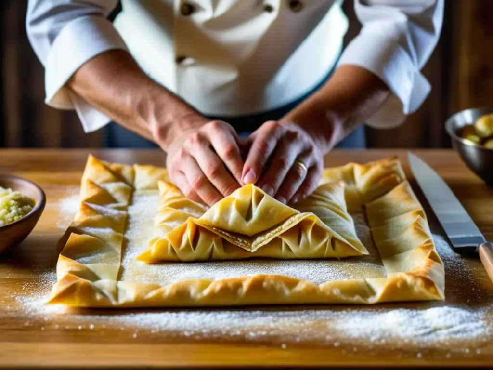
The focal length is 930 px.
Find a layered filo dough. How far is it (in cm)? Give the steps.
Pixel: (246, 239)
Opposite edges: (60, 244), (430, 239)
Span in pixels = √((430 − 60)² + (244 − 239)²) = 370 px
Physical span ≈ 42.3 cm
Depth = focal length × physical span / span in pixels = 930 × 42.3 / 370 = 106.3 cm
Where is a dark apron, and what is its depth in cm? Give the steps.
Pixel: (237, 122)
Opposite edges: (105, 136), (363, 126)
Span in pixels = √((363 − 105)² + (136 − 126)²) = 258 px
Physical span ≈ 42.5 cm
Depth = focal length × physical span / span in pixels = 930 × 42.5 / 258 = 153.2 cm
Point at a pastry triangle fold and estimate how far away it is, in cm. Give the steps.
Pixel: (253, 227)
Opposite edges: (157, 229), (352, 225)
Span in pixels = √((352 − 157)² + (229 − 225)²) = 195 px
Physical span ≈ 22.4 cm
Depth = focal length × physical span / span in pixels = 930 × 22.4 / 195 = 106.8 cm
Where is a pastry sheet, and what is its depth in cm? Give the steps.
Pixel: (244, 280)
Opposite edges: (60, 247), (433, 247)
Span in pixels = 433 − 60 = 373 px
Physical span ≈ 42.0 cm
Depth = focal length × physical span / span in pixels = 930 × 42.0 / 373 = 104.7 cm
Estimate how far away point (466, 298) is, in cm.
100.5
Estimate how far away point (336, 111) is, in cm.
129.2
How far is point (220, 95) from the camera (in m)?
1.455
